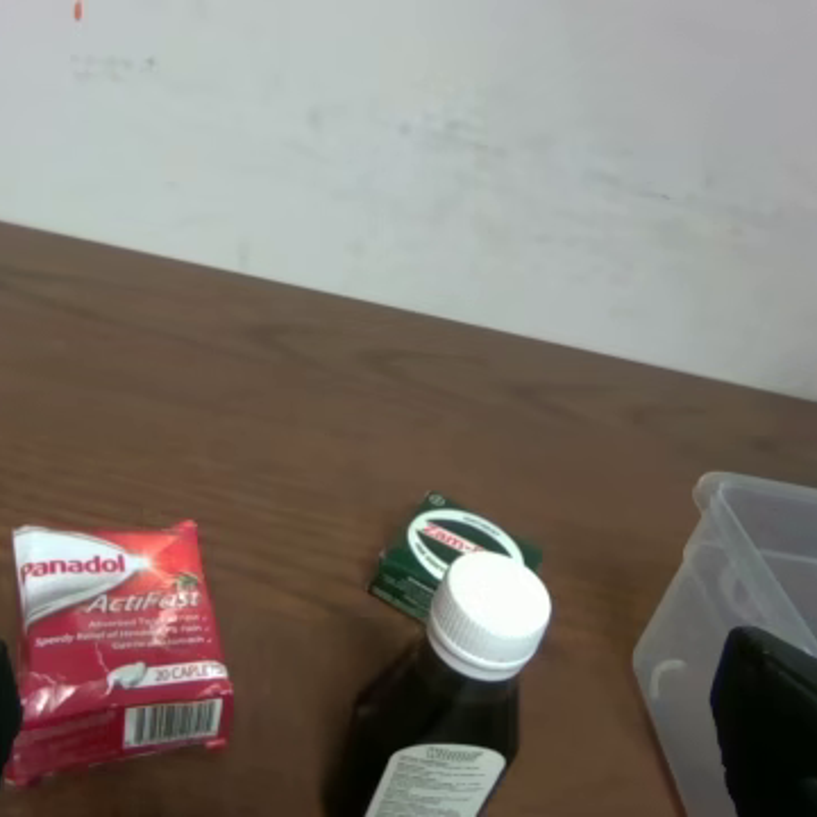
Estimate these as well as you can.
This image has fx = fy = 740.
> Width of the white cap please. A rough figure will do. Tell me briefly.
Around 3cm across.
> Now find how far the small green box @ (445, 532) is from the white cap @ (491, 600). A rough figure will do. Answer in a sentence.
I get 15cm.
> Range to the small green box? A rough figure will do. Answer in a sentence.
That's 35cm.
